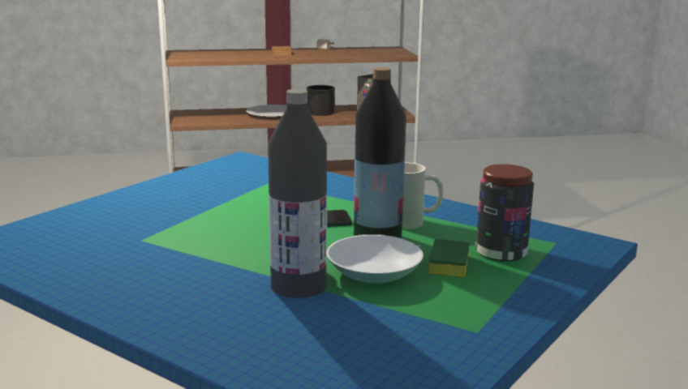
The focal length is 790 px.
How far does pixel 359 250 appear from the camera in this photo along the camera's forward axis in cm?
133.5

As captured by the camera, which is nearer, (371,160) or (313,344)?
(313,344)

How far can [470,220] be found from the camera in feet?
5.015

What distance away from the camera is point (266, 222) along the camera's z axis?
4.931 feet

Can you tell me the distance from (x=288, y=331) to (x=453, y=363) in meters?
0.236

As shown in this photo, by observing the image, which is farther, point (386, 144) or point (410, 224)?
point (410, 224)

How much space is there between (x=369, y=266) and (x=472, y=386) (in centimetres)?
36.9

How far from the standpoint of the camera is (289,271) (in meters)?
1.188

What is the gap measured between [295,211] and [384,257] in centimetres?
23.7

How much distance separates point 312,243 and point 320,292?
8.8cm

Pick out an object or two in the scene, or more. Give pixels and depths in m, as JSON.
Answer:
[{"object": "bowl", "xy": [374, 258], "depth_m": 1.331}, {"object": "sponge", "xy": [449, 258], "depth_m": 1.285}, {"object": "bottle", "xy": [298, 202], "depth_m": 1.150}, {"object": "jar", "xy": [505, 212], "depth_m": 1.306}]

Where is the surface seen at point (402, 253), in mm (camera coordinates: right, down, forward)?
(97, 99, 1321)

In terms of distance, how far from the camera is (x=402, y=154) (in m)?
1.353

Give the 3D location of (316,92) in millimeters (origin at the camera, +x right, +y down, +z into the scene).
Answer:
(-86, -322, 2490)

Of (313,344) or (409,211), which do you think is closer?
(313,344)

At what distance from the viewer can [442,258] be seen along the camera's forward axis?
1284 mm

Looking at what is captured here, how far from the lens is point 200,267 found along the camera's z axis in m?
1.303

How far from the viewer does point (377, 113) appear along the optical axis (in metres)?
1.313
